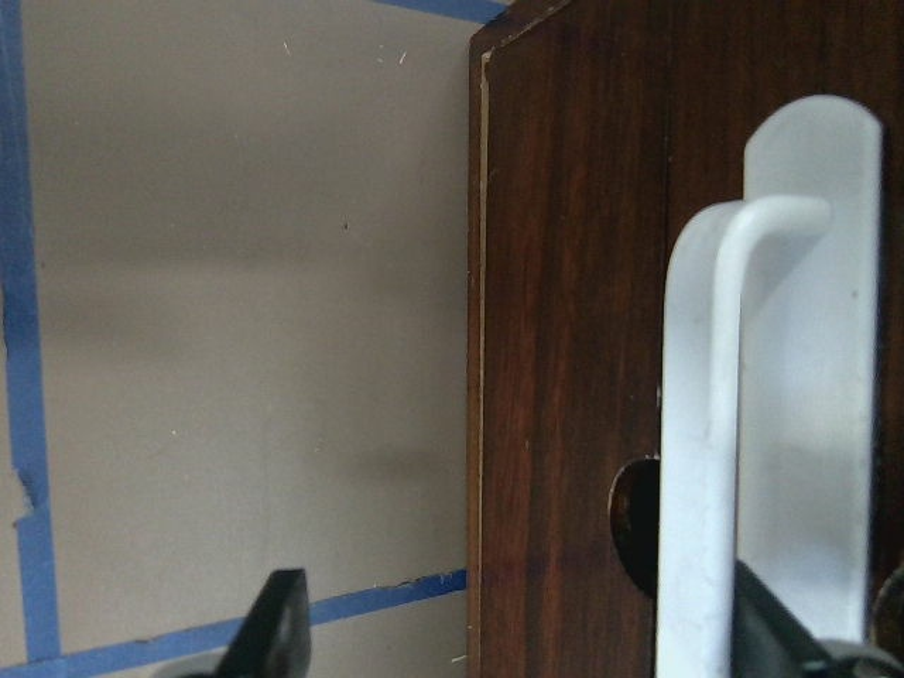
fingertips to the white handle located at (705, 493), full move in tool frame pls
Options: 3.4 centimetres left / 3.4 centimetres down / 3.7 centimetres back | 3.4 centimetres left / 3.4 centimetres up / 3.7 centimetres back | 3.4 centimetres right / 3.4 centimetres down / 3.7 centimetres back | 3.4 centimetres right / 3.4 centimetres up / 3.7 centimetres back

3.4 centimetres right / 3.4 centimetres up / 3.7 centimetres back

